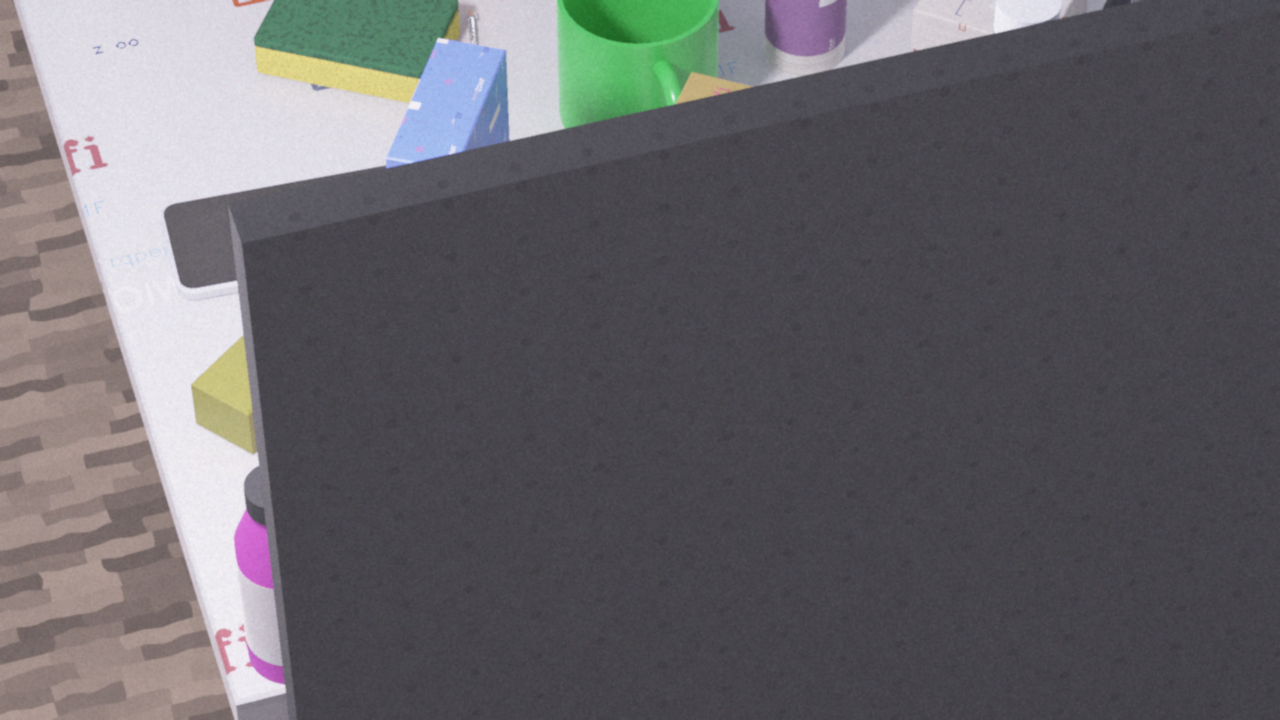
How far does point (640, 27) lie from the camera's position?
2.10 metres

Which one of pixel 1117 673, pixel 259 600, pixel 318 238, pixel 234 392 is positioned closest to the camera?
pixel 318 238

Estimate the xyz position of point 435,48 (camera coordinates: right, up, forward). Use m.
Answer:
(-0.104, 0.158, 1.863)

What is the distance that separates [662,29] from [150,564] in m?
0.90

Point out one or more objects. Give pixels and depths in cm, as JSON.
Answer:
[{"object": "bolt", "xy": [471, 23], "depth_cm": 212.5}, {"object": "mug", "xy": [627, 68], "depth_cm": 200.2}]

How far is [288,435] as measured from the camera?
4.243 feet

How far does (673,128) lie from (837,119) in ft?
0.19

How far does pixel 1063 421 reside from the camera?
142.6 centimetres

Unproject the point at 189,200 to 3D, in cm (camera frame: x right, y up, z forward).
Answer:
(-24.8, 8.8, 202.2)

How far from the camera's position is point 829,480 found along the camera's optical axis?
1.41m

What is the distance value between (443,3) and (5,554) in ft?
2.93

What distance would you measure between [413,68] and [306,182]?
0.309ft

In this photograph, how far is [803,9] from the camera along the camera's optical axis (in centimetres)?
206.4

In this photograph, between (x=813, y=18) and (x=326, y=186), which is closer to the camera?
(x=326, y=186)

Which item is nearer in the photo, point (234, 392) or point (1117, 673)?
point (1117, 673)

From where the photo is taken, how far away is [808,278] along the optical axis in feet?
4.33

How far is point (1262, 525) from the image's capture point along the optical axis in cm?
151.8

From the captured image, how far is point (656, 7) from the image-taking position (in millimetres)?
2082
